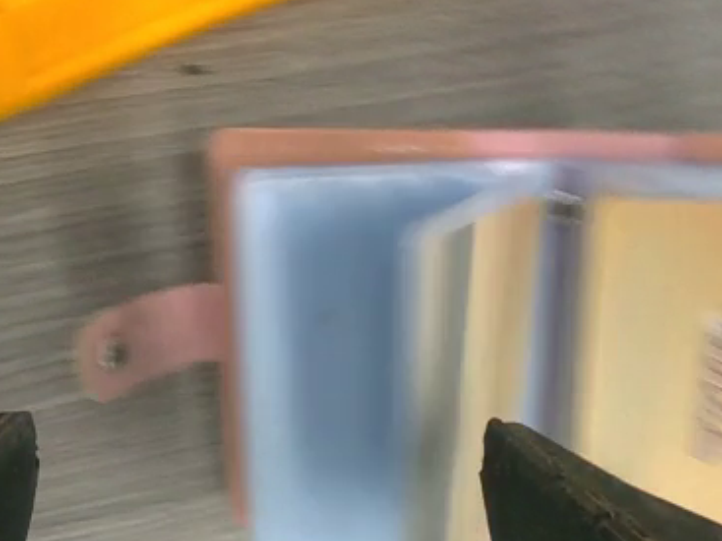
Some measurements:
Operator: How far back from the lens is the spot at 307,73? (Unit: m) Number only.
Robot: 0.248
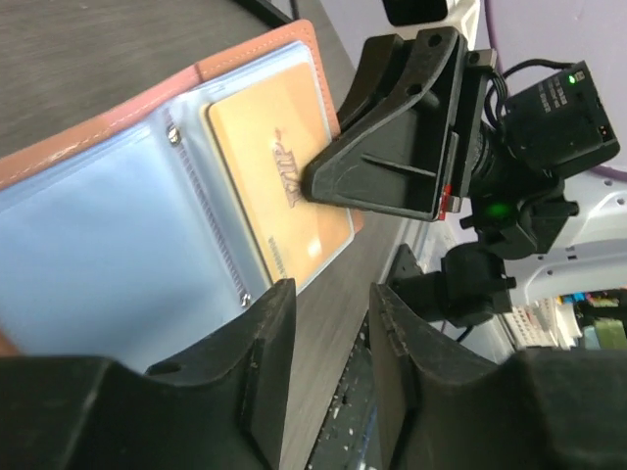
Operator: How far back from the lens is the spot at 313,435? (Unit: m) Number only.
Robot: 0.363
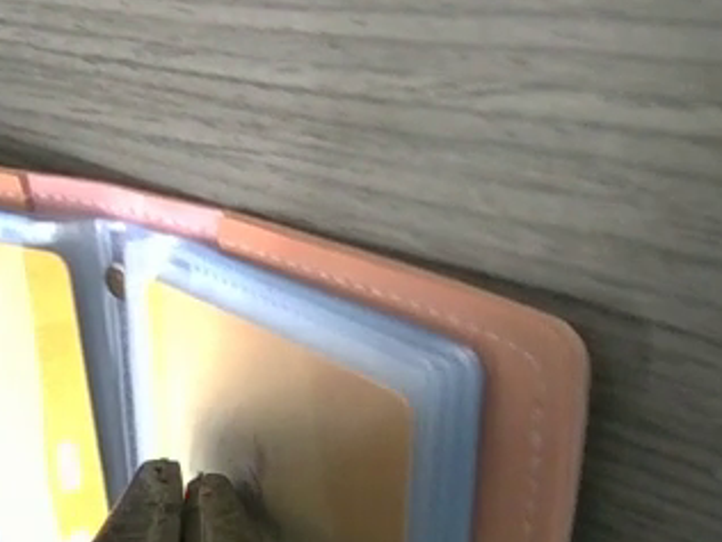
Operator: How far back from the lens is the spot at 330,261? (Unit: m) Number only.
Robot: 0.127
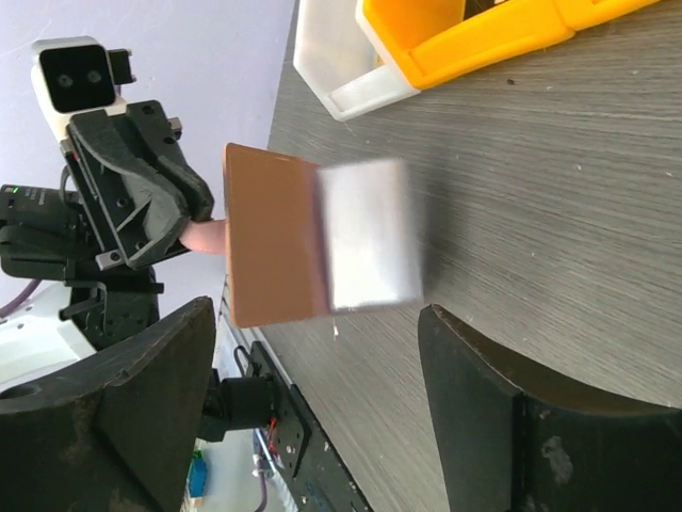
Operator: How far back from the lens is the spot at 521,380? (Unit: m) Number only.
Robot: 0.082
